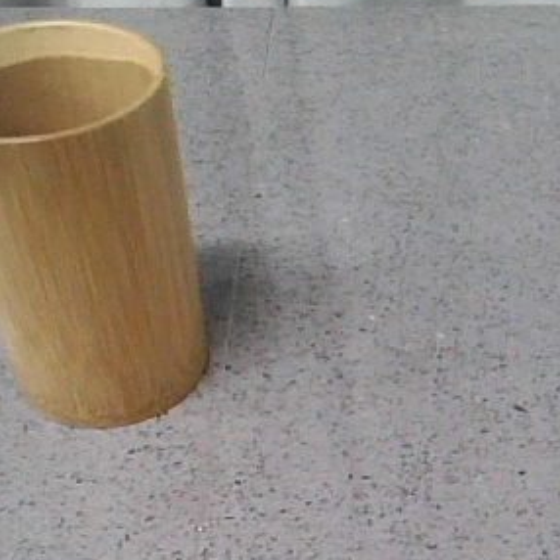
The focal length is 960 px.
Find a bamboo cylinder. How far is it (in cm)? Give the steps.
Location: (114, 249)
Endpoints: (11, 25), (163, 412)
Size in pixels = sqrt((163 - 11)^2 + (412 - 25)^2) = 416 px
True size: about 14.8 cm
Distance from the camera = focal length * true size / size in pixels = 960 * 14.8 / 416 = 34.2 cm
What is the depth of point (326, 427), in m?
0.382
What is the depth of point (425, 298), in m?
0.436
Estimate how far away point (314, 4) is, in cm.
63.8
